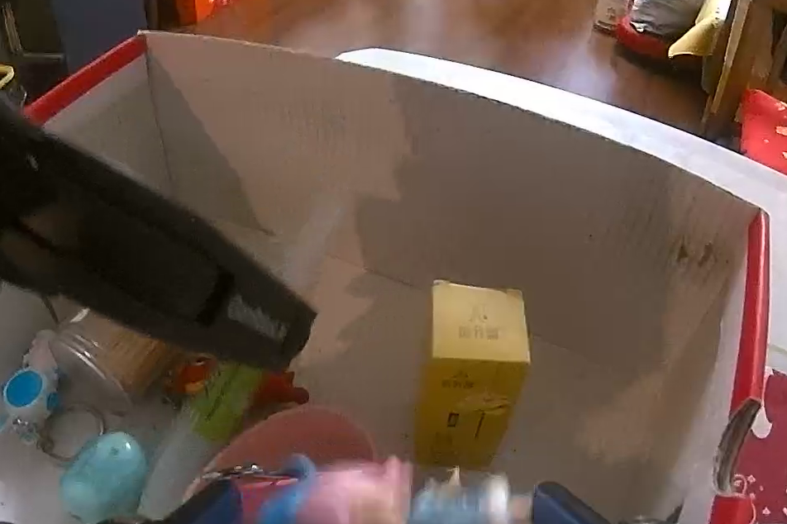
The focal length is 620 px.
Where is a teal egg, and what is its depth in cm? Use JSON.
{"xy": [105, 479], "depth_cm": 20.5}
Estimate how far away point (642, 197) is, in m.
0.204
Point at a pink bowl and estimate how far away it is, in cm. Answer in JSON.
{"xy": [303, 438], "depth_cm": 21.5}
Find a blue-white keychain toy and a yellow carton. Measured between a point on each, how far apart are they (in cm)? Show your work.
Blue-white keychain toy: at (31, 397), depth ≈ 22.7 cm
Yellow carton: at (473, 372), depth ≈ 18.6 cm
Gap in the image plane ≈ 17.6 cm
Depth gap = 22.7 - 18.6 = 4.1 cm
Distance = sqrt(gap in the image plane^2 + depth gap^2) = sqrt(17.6^2 + 4.1^2) = 18.1 cm
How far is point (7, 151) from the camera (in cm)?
7.6
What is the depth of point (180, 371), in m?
0.248
